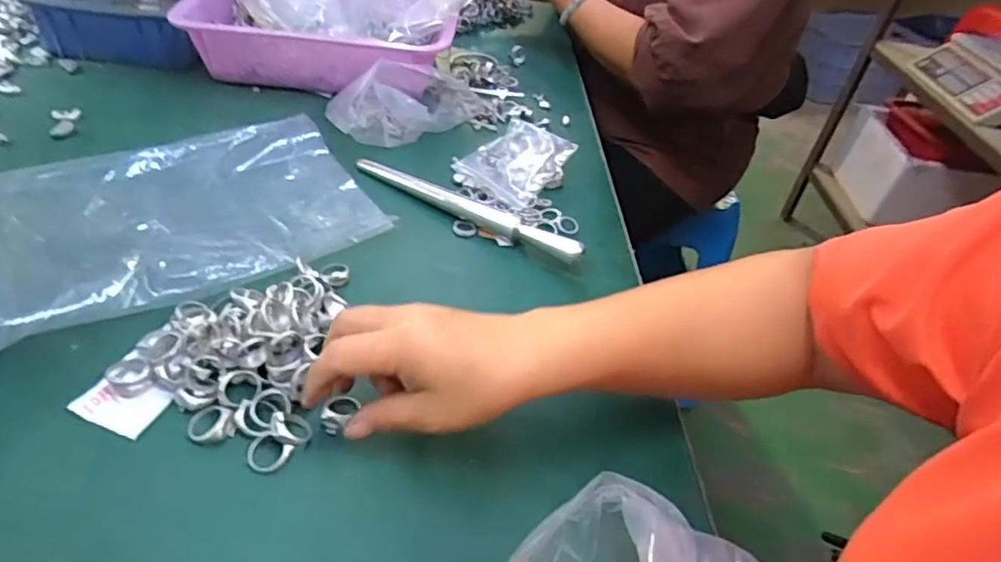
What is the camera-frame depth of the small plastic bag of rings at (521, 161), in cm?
61.2
